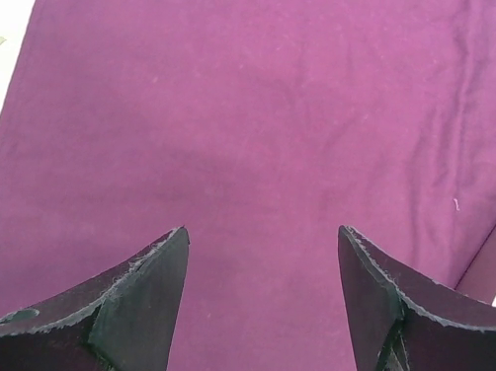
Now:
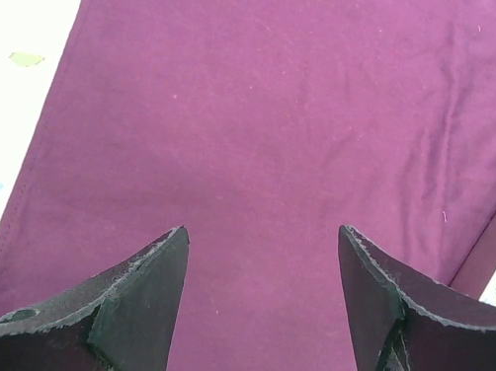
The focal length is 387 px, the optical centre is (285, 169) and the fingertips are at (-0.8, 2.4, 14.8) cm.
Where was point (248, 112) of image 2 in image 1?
[239, 95]
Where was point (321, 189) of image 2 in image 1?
[321, 179]
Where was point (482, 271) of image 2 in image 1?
out of view
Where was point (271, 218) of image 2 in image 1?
[266, 212]
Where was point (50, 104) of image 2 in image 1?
[14, 93]
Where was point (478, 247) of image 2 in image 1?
[494, 237]
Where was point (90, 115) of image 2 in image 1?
[60, 105]
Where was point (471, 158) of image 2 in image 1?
[487, 139]
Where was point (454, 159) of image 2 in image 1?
[468, 141]
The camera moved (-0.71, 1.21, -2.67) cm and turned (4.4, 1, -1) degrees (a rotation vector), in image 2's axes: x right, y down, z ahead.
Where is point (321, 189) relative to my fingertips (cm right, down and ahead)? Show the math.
Same point in image 1: (321, 179)
Lens distortion: small
With the camera's turn undone = (321, 179) rotated by (-4.4, -1, 1) degrees = (314, 209)
Shift in y = 209 - 189 = 20 px
Pixels from centre = 209 - 169 = 40 px
Depth = (focal length * move down - pixels from centre * move ahead) / shift = (387 * 1.21 - 40 * (-2.67)) / 20 = (468.27 - (-106.8)) / 20 = 575.07 / 20 = 28.8 cm
Right of the camera = (x - centre x) * depth / focal length = (321 - 285) * 28.8 / 387 = 2.7 cm
Down from the camera = (y - centre y) * depth / focal length = (189 - 169) * 28.8 / 387 = 1.5 cm
Offset = (right, down, depth) - fingertips = (2.7, 1.5, 28.8) - (-0.8, 2.4, 14.8) = (3.5, -0.9, 14.0) cm
Between the fingers? no
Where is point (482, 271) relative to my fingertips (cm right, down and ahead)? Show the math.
Same point in image 1: out of view, so can't triangulate
Depth ~ 28.9 cm
Right of the camera ~ 14.9 cm
Down from the camera ~ 7.8 cm
Offset = (right, down, depth) - fingertips = (14.9, 7.8, 28.9) - (-0.8, 2.4, 14.8) = (15.7, 5.4, 14.1) cm
Between the fingers? no
